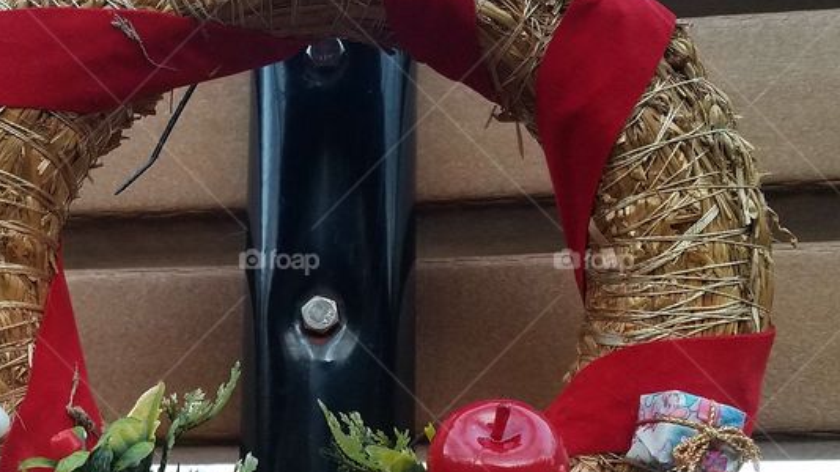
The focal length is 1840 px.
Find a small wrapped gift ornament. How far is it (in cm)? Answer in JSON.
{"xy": [691, 436], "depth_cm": 63.8}
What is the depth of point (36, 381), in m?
0.645
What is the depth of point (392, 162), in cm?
76.9
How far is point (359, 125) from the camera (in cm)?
76.3
